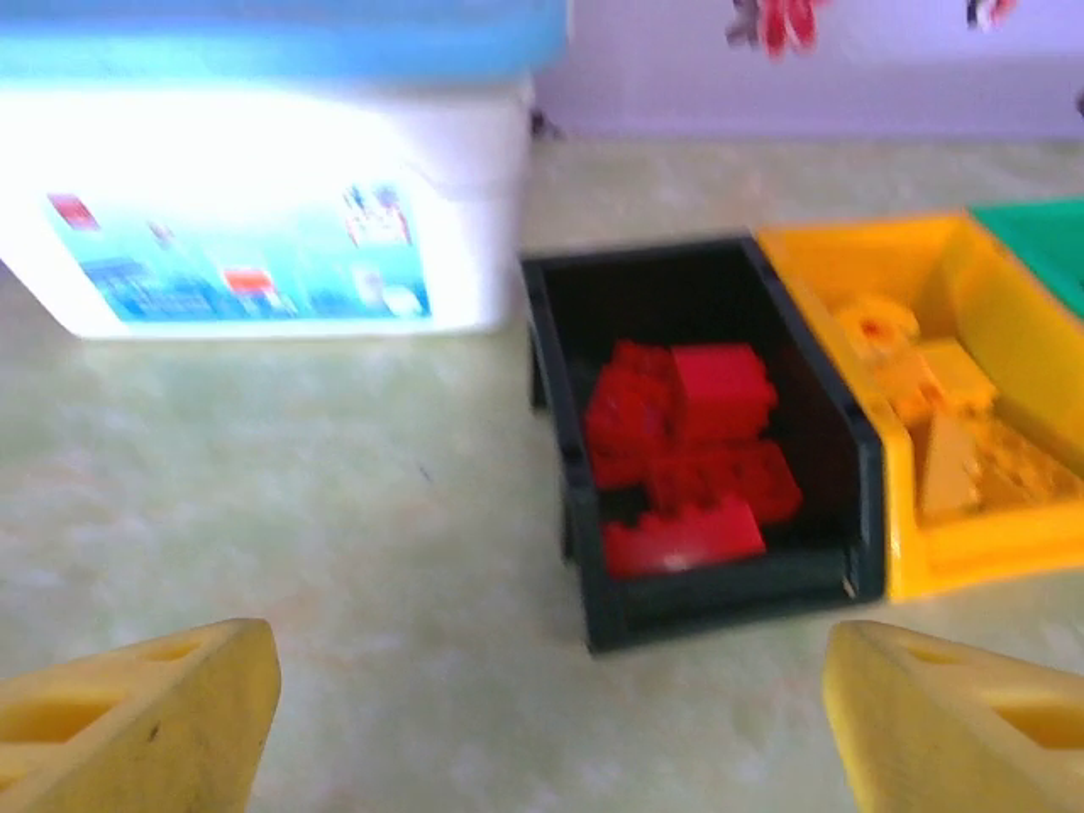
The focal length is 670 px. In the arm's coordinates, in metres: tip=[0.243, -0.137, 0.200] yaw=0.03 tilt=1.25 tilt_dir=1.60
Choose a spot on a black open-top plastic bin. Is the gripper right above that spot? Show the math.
Black open-top plastic bin: at (713, 292)
Where the gripper would land: below the image
Offset right in the image ≈ 0.083 m
Offset up in the image ≈ 0.230 m
Image right, in the arm's axes = (cos(yaw), sin(yaw)) = (cos(0.03), sin(0.03)) = (1.000, 0.030)
Image up, in the arm's axes = (-sin(yaw), cos(yaw)) = (-0.030, 1.000)
Move = offset right × image right + offset up × image up = 0.083 × (1.000, 0.030) + 0.230 × (-0.030, 1.000) = (0.076, 0.232) m
Target = tip + move = (0.243, -0.137) + (0.076, 0.232) = (0.319, 0.095) m
Length of the move = √(0.076² + 0.232²) = 0.244 m
Lined up (within 0.02 m)? 0.244 ≥ 0.02, so no
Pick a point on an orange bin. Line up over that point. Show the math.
Orange bin: at (957, 288)
Where the gripper would land: below the image
Offset right in the image ≈ 0.217 m
Offset up in the image ≈ 0.246 m
Image right, in the arm's axes = (cos(yaw), sin(yaw)) = (cos(0.03), sin(0.03)) = (1.000, 0.030)
Image up, in the arm's axes = (-sin(yaw), cos(yaw)) = (-0.030, 1.000)
Move = offset right × image right + offset up × image up = 0.217 × (1.000, 0.030) + 0.246 × (-0.030, 1.000) = (0.210, 0.253) m
Target = tip + move = (0.243, -0.137) + (0.210, 0.253) = (0.453, 0.116) m
Length of the move = √(0.210² + 0.253²) = 0.329 m
Lined up before the move (within 0.02 m)? 0.329 ≥ 0.02, so no
